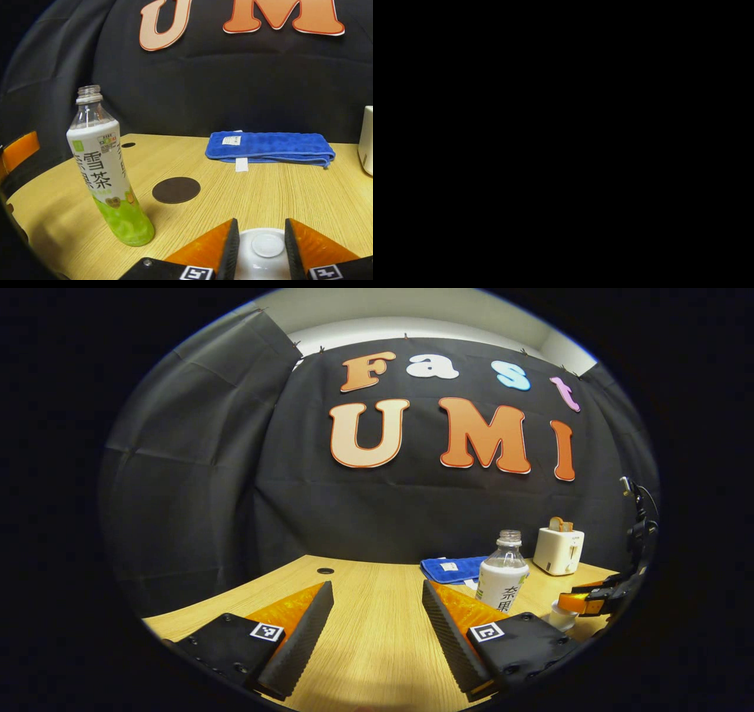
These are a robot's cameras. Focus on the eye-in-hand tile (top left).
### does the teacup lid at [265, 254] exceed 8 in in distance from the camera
no

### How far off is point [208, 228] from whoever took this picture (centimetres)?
24.2 cm

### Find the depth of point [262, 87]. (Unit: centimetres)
54.3 cm

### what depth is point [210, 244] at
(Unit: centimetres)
10.5 cm

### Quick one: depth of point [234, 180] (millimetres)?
382 mm

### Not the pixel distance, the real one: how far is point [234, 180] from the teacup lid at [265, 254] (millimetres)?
281 mm

